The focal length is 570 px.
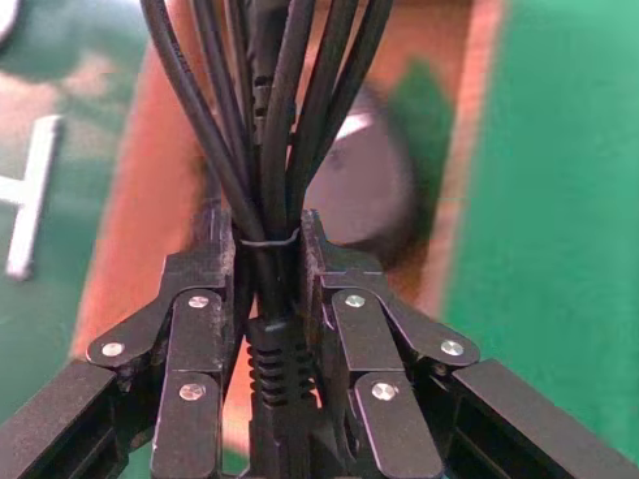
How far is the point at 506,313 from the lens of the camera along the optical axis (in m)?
0.272

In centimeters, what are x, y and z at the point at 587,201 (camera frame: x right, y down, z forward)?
(11.5, -1.7, 26.6)

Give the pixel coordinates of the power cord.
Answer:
[266, 63]

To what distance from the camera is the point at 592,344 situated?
25.5 centimetres

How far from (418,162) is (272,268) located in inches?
6.92

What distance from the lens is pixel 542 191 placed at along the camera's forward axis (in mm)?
275

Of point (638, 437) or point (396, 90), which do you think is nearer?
point (638, 437)

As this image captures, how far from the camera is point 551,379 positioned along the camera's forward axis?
10.18 inches

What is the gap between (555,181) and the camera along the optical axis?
274 mm

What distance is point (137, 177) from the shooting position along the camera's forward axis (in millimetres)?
309

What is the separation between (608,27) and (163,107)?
22.5 centimetres

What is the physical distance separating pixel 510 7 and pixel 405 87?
6.2 centimetres

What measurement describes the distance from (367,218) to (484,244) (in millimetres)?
56

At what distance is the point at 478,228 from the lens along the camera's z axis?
0.935ft

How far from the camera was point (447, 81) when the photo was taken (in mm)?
307

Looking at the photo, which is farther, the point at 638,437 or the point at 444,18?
the point at 444,18

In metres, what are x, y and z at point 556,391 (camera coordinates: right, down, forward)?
(0.098, 0.064, 0.257)
